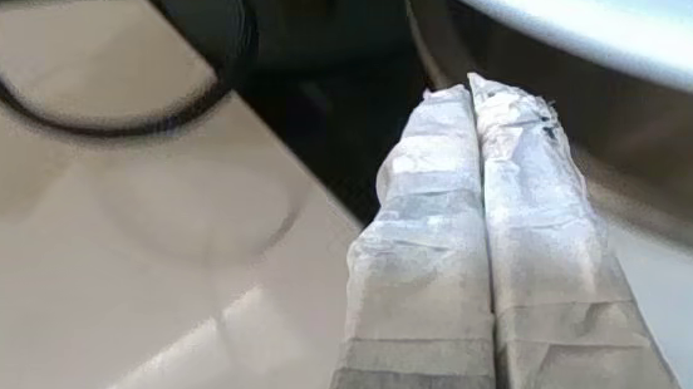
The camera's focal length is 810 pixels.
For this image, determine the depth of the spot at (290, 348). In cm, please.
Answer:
33.7 cm
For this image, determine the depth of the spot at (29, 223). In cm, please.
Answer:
43.5 cm
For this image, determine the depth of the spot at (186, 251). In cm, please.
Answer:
39.1 cm
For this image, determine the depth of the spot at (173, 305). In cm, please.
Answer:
37.1 cm
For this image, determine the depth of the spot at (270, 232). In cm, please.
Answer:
38.2 cm
